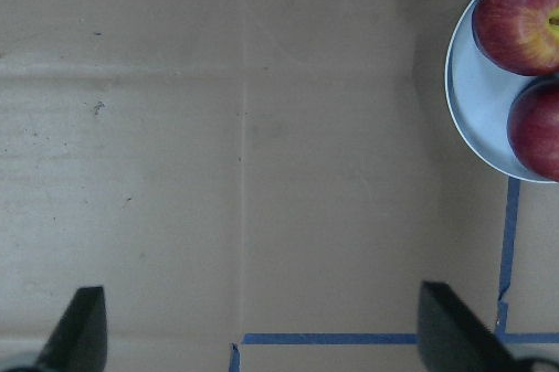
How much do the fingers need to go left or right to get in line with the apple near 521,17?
right: 0.189 meters

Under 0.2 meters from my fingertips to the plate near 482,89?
no

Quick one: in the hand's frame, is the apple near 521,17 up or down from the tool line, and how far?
up: 0.103 meters

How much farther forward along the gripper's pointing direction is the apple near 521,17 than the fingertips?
0.198 meters

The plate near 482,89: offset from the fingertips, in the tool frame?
right: 0.197 meters / up: 0.050 meters / forward: 0.262 meters

